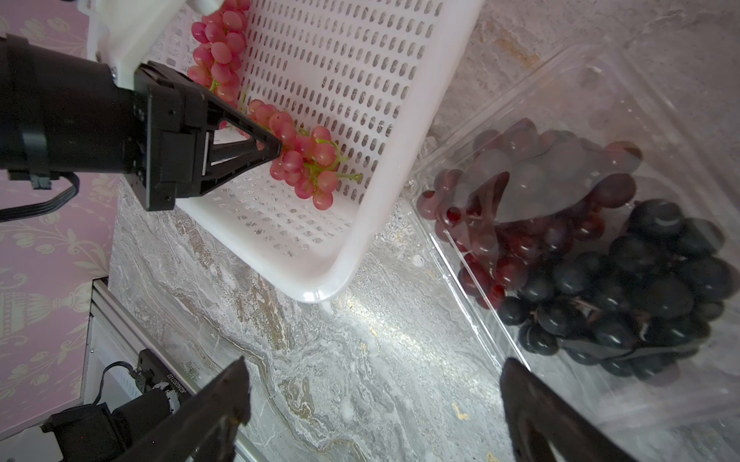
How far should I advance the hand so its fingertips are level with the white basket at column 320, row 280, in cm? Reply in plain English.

The forward distance from the fingertips along the approach axis to the white basket at column 320, row 280 is 6.0 cm.

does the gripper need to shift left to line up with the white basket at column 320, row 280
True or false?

true

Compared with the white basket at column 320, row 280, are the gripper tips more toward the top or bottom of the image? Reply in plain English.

The gripper tips are nearer the bottom of the image than the white basket at column 320, row 280.

